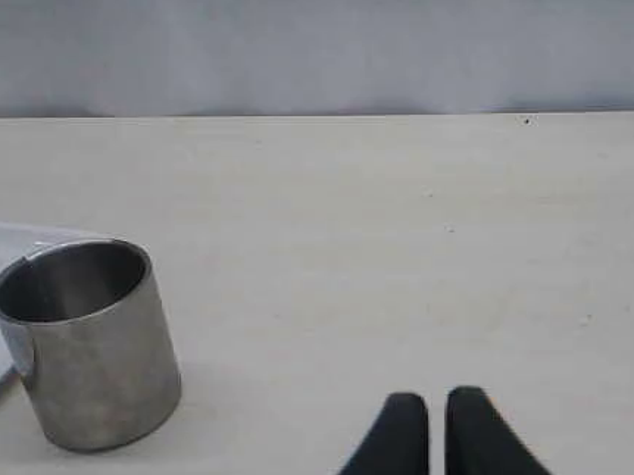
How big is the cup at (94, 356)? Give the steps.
True size ≈ 10.3 cm
Opposite edges: (57, 244), (123, 442)
Size in the image = √((123 − 57)² + (442 − 244)²) = 209 px
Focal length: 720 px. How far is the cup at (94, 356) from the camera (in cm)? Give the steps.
Distance = focal length × true size / size in the image = 720 × 10.3 / 209 = 35.5 cm
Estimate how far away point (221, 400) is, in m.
0.380
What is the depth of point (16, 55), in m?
0.672
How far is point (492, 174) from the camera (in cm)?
59.1
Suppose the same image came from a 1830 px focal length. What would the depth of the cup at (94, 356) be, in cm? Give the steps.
Distance = focal length × true size / size in the image = 1830 × 10.3 / 209 = 90.2 cm
